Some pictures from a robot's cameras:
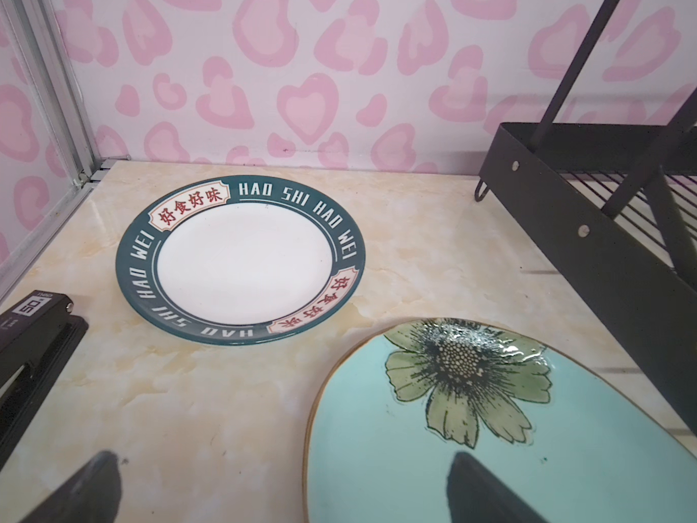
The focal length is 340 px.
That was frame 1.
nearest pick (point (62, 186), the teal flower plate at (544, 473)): teal flower plate at (544, 473)
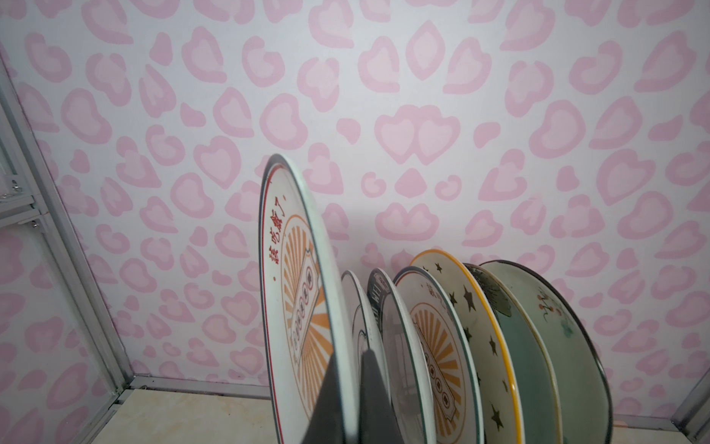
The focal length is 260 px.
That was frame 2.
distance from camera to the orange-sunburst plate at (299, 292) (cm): 15.5
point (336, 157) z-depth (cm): 38.9
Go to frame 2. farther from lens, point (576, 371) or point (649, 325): point (649, 325)
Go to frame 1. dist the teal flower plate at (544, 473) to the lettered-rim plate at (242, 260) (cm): 23.9
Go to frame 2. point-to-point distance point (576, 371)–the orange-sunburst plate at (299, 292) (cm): 24.1
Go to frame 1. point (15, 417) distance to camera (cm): 15.7
